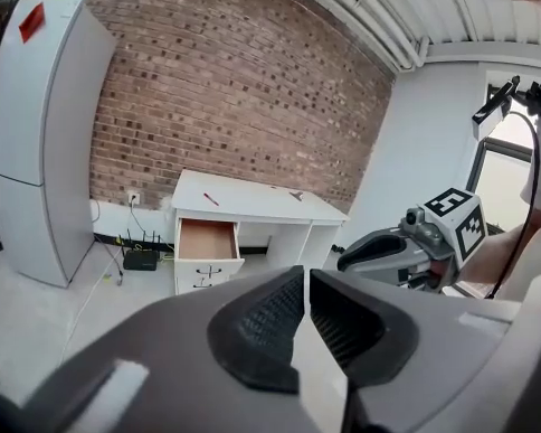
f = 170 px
(1) Find the desk and give the pixel.
Solution: (250, 203)
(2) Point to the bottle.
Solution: no bottle visible
(3) Which of point (264, 82) or point (350, 204) is the shorter distance from the camera?
Solution: point (264, 82)
